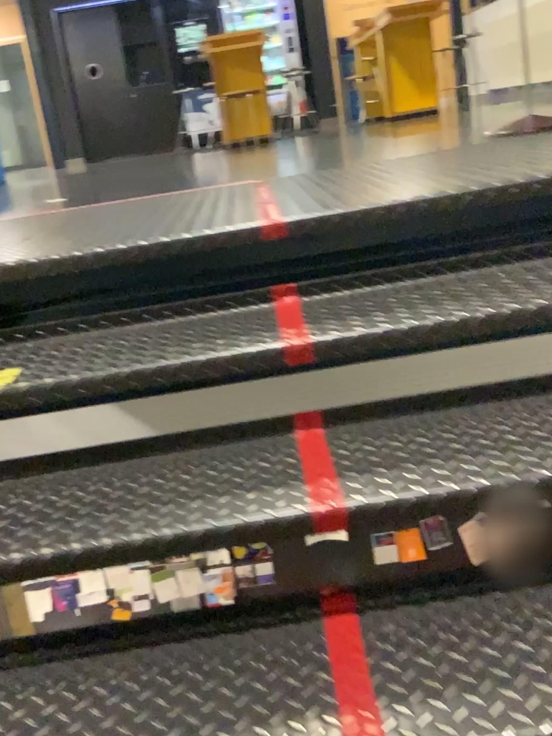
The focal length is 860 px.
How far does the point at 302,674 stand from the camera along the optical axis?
115 centimetres

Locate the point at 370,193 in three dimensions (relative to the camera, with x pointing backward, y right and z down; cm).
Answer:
(-197, 22, -40)

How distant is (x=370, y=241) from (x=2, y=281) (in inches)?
30.6

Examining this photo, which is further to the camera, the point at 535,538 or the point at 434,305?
the point at 434,305

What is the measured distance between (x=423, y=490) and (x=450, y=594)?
0.16 m

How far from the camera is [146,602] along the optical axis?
4.16 ft

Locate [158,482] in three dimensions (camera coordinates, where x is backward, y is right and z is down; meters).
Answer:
(-1.40, -0.19, 0.19)

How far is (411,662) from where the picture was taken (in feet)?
3.72

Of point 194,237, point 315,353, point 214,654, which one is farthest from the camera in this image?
point 194,237

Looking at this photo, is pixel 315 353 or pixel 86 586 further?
pixel 315 353

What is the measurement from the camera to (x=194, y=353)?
150 cm

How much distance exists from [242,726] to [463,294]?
88cm

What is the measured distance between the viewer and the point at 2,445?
238 centimetres

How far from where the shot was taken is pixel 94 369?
150 centimetres

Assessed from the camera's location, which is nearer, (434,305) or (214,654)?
(214,654)

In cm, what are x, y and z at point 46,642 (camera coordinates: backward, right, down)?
(-128, -34, 41)

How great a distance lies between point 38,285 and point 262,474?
723mm

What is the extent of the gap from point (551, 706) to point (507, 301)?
72cm

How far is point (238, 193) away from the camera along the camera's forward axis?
7.91ft

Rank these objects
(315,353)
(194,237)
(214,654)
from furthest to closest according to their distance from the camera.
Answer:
(194,237) → (315,353) → (214,654)

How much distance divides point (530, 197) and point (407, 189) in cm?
27

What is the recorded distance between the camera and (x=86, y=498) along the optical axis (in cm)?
139

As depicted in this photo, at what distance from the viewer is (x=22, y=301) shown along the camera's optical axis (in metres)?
1.87
